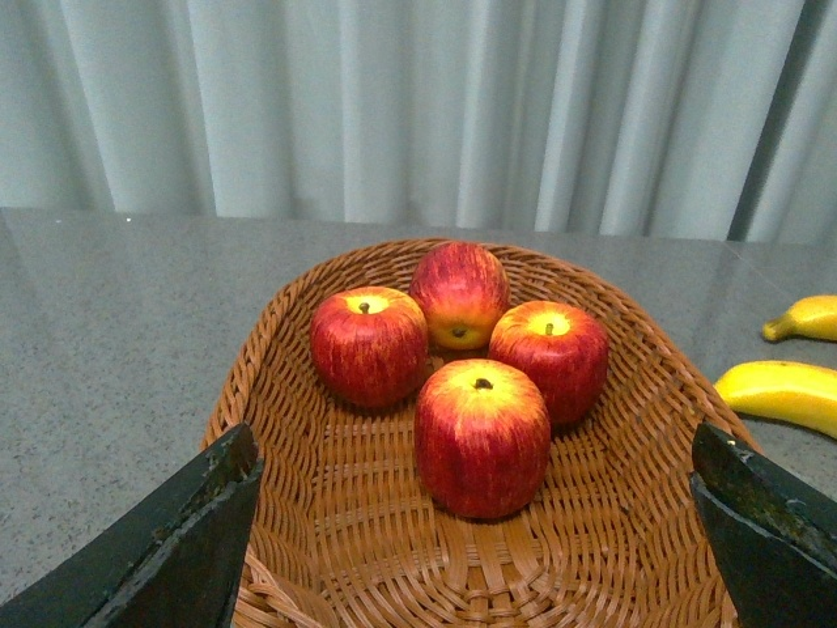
Is the red apple near (553,340) beyond where the jaws end up after a 200 mm advance along their pointing direction? Reply YES or NO. Answer: NO
What is the depth value of the thick banana near (794,393)? Answer: about 328 mm
If we only count the gripper's forward direction, how far is the brown wicker basket near (353,548) from the fingertips? Answer: about 78 mm
lateral offset of the thick banana near (794,393) from the gripper fingers? Answer: right 230 mm
Relative to the gripper, is the brown wicker basket near (353,548) on the left? Reply YES or NO. Answer: YES
Compared with the jaws, is the red apple near (553,340) on the left or the right? Answer: right
